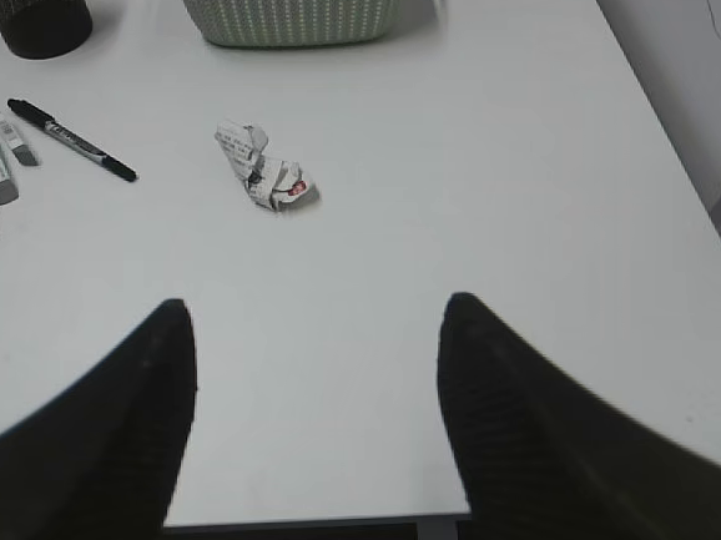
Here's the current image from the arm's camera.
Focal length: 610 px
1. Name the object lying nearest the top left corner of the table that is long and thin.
a black marker pen
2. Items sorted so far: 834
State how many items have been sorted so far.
834 items
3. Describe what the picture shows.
A gripper with two dark fingers is over a white table holding a crumpled piece of printed paper, a black marker, a grey-green basket and a few other items at the edges.
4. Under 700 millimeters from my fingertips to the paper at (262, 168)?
yes
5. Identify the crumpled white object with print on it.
a crumpled piece of paper
